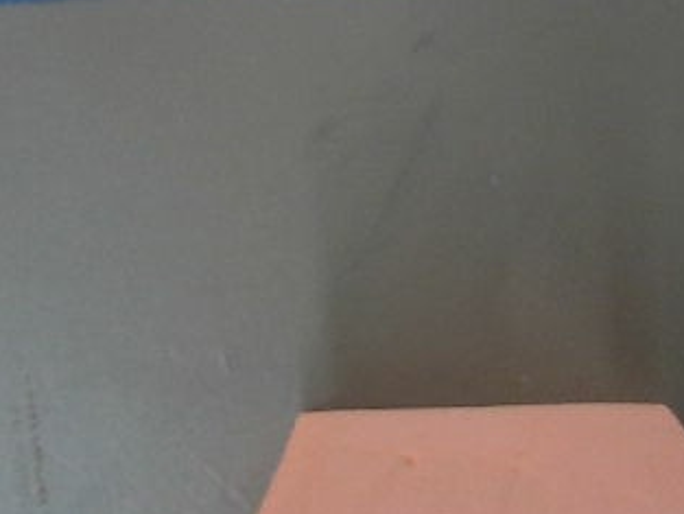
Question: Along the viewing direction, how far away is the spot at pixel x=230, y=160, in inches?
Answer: 6.8

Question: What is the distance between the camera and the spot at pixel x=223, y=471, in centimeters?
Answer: 17.9

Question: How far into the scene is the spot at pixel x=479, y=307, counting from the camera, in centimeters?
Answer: 17.1

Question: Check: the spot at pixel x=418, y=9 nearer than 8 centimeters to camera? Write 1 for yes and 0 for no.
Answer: 0

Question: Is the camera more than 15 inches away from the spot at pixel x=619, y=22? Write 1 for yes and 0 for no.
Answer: 0

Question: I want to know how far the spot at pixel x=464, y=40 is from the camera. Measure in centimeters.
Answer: 16.6

